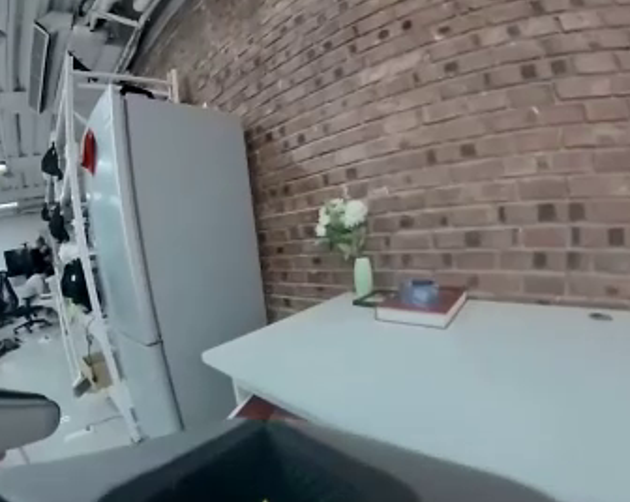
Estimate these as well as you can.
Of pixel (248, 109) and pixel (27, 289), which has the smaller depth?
pixel (248, 109)
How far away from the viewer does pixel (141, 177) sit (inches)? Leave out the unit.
30.1
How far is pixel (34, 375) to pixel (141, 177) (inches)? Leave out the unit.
100.7
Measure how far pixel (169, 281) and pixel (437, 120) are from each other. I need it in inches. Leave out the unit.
36.6
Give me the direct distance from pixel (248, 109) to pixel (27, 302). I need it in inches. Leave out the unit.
183.7
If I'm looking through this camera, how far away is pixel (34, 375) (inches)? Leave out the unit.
65.9
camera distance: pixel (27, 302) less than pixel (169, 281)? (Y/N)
N.
